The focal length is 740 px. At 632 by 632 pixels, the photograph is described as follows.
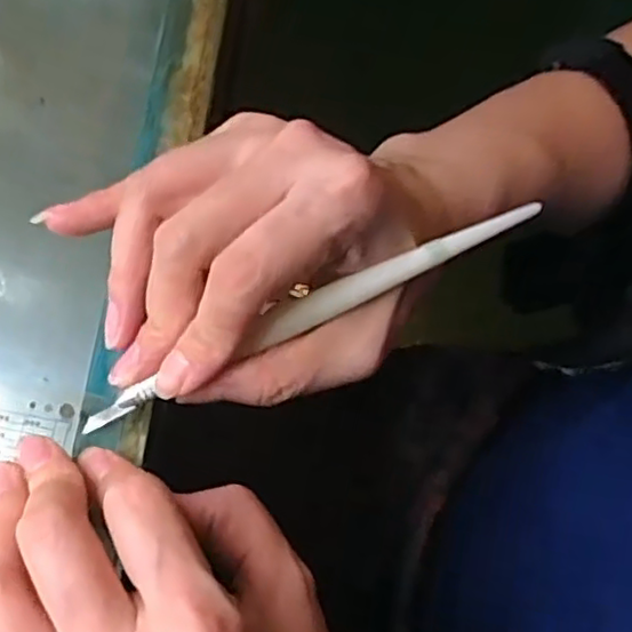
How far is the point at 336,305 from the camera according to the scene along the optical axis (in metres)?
0.23

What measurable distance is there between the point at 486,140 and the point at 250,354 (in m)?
0.14

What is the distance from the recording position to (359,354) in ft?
0.78

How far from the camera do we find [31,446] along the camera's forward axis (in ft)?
0.69

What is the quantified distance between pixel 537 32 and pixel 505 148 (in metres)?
1.98

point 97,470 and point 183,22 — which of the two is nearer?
point 97,470

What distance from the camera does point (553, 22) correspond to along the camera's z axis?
82.74 inches

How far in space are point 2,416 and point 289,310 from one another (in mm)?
95

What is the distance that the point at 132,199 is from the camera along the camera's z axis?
0.729 feet

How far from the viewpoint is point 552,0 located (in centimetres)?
204.7

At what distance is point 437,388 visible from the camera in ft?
1.56

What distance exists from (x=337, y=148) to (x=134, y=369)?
0.09 m

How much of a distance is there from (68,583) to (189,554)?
3.0 cm

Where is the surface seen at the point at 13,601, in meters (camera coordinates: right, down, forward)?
(-0.073, 0.070, 0.166)

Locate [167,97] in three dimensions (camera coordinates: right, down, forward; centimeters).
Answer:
(-5.6, -8.0, 27.9)

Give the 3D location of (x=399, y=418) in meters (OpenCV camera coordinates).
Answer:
(0.050, 0.067, 0.483)

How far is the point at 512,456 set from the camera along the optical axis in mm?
424

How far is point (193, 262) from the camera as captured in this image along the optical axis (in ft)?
0.70

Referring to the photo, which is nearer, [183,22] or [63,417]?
[63,417]

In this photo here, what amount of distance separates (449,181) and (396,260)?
63mm
